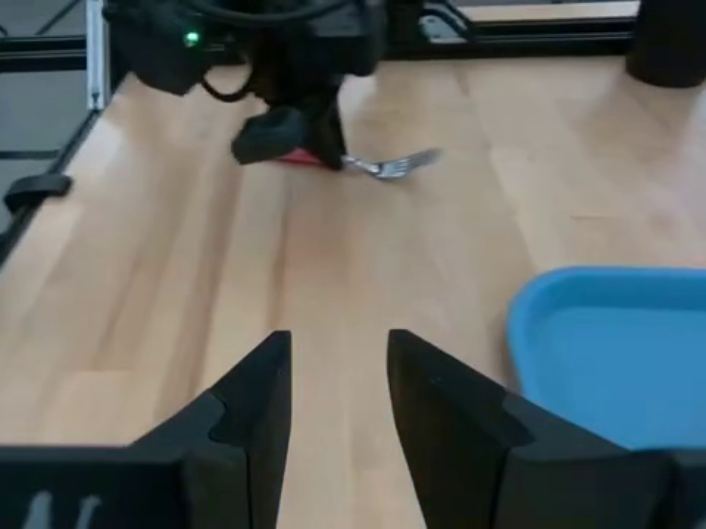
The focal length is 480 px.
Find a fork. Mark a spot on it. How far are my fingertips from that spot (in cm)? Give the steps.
Where the fingertips would meet: pixel (337, 350), depth ≈ 10.9 cm
Fork: pixel (393, 169), depth ≈ 42.9 cm
Ahead = object depth − fingertip depth = 42.9 − 10.9 = 32.0 cm
Right of the fingertips ≈ 8.1 cm
Down from the fingertips ≈ -10.8 cm
Distance = √(ahead² + right² + down²) = √(32.0² + 8.1² + (-10.8)²) = 34.7 cm
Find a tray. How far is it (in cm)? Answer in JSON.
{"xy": [634, 338], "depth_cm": 29.8}
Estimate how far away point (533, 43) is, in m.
0.568
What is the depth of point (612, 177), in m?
0.410
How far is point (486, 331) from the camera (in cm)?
30.9
